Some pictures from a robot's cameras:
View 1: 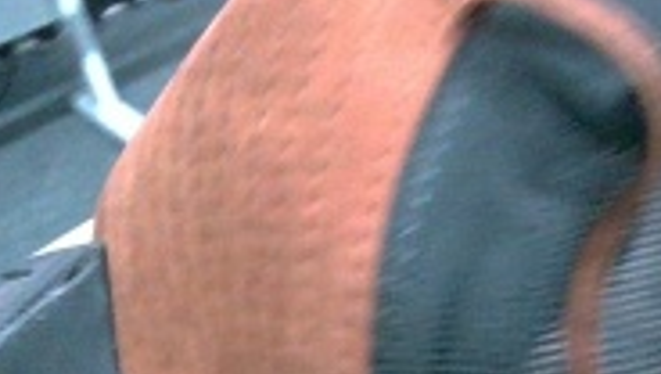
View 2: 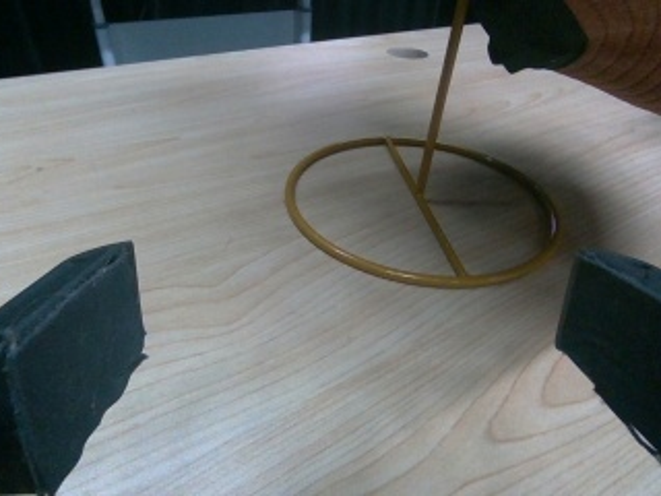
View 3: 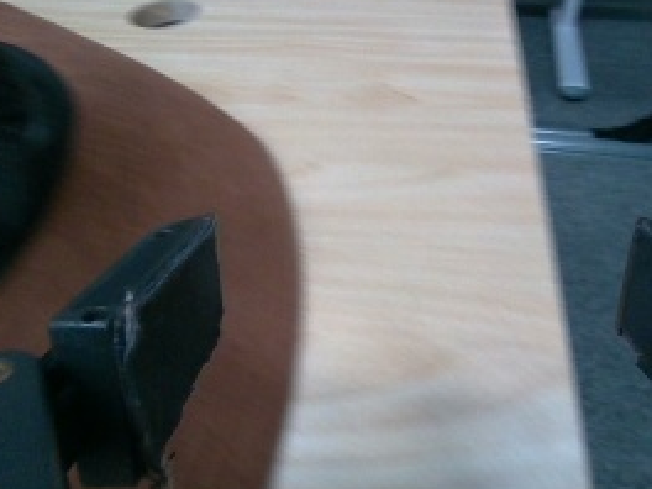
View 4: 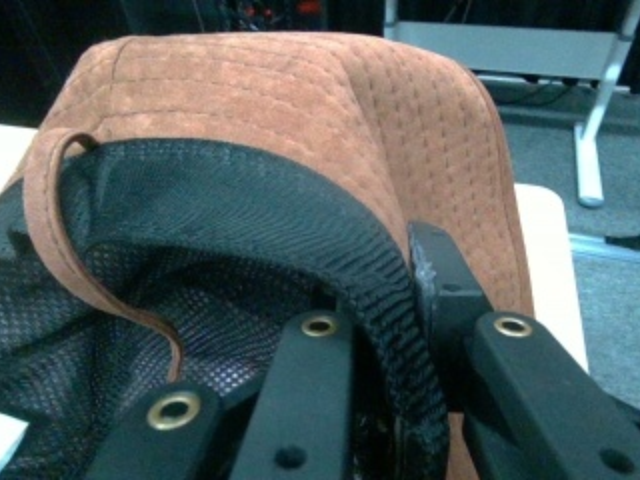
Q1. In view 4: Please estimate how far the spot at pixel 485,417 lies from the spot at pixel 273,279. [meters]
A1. 0.06

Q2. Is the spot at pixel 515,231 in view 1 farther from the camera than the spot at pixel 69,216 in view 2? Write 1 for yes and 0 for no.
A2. 0

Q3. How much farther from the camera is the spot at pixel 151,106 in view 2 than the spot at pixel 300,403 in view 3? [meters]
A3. 0.19

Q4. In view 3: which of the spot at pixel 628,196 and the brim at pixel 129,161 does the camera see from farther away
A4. spot at pixel 628,196

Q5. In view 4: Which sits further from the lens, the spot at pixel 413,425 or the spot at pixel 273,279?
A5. spot at pixel 273,279

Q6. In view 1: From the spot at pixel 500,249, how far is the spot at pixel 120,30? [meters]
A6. 2.20

